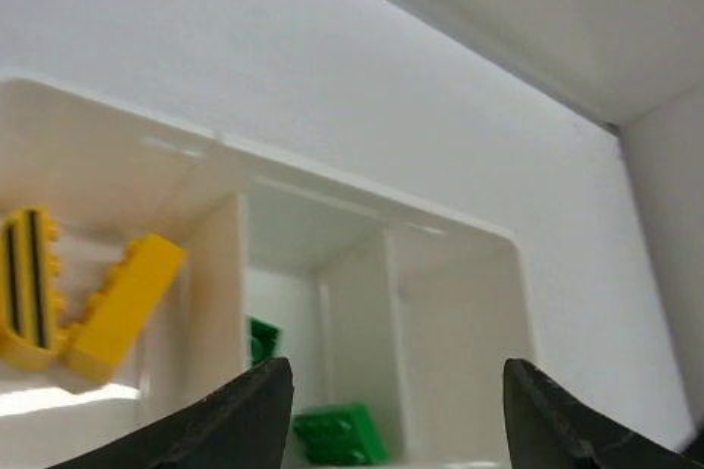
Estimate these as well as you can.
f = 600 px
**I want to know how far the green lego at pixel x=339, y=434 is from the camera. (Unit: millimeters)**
284 mm.

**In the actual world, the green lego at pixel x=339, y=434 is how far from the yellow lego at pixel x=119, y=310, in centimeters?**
11.2 cm.

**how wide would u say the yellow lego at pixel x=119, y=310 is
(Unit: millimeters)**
23 mm.

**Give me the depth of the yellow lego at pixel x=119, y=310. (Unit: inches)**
9.8 in.

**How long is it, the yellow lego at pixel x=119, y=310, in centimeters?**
6.8 cm.

